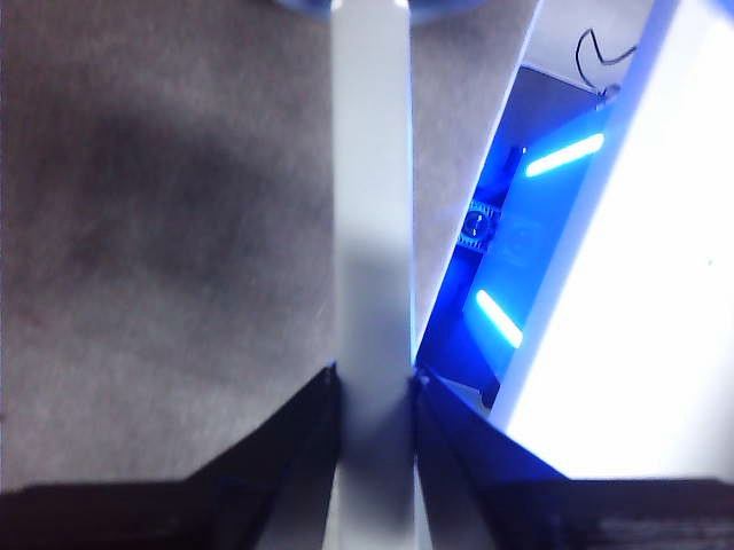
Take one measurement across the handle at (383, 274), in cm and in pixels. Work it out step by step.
Actual size ≈ 1.7 cm
Edges: (335, 275), (413, 274)
Apparent size = √((413 − 335)² + (275 − 274)²) = 78 px
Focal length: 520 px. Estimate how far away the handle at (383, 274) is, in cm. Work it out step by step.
Depth = focal length × actual size ÷ apparent size = 520 × 1.7 ÷ 78 = 11.3 cm
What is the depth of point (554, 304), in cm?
22.8
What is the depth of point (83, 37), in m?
0.193
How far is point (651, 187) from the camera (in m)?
0.218
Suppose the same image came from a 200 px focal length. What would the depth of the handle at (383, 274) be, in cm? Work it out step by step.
Depth = focal length × actual size ÷ apparent size = 200 × 1.7 ÷ 78 = 4.4 cm
